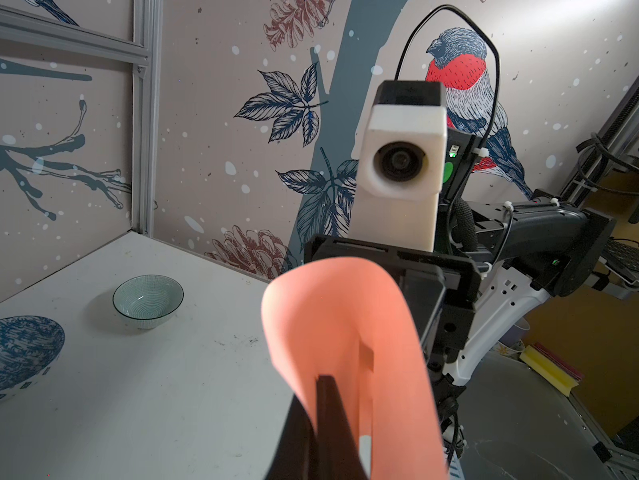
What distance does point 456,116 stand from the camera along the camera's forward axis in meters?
0.594

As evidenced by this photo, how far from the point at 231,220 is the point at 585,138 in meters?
0.871

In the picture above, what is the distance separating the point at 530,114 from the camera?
0.577m

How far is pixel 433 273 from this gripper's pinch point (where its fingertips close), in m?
0.079

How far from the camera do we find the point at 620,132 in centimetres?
54.3

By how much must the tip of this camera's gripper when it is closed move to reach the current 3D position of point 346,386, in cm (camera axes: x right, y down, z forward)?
(0.9, 0.0, 0.0)

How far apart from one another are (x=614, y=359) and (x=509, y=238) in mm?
986

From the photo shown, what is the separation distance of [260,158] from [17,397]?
1.867ft

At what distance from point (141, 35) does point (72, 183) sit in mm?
338

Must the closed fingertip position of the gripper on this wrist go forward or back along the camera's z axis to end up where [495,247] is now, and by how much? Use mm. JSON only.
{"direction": "forward", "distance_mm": 177}

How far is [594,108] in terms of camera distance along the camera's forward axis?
0.557 m

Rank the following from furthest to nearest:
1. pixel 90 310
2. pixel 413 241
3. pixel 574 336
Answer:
pixel 574 336 → pixel 90 310 → pixel 413 241

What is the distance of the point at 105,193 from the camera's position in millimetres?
681

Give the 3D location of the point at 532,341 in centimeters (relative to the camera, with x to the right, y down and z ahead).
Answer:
(67.9, 30.0, 85.7)

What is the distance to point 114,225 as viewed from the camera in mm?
728

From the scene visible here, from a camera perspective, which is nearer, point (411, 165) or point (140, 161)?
point (411, 165)

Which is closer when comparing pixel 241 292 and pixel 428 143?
pixel 428 143

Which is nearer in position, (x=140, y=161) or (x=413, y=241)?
(x=413, y=241)

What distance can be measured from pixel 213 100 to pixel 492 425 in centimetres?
93.2

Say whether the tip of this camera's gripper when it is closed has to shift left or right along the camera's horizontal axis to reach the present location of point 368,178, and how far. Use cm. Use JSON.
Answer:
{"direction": "right", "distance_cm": 2.1}

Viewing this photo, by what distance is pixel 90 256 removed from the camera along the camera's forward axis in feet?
2.054

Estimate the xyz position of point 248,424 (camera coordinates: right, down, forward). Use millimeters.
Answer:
(-114, 277, 439)

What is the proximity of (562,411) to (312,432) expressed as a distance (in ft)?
3.114

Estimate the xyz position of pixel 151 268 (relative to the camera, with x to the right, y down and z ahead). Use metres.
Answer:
(-0.405, 0.063, 0.655)

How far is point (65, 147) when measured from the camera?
54.9 cm

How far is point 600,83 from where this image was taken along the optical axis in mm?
539

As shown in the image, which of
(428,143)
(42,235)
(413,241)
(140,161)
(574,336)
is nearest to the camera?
(428,143)
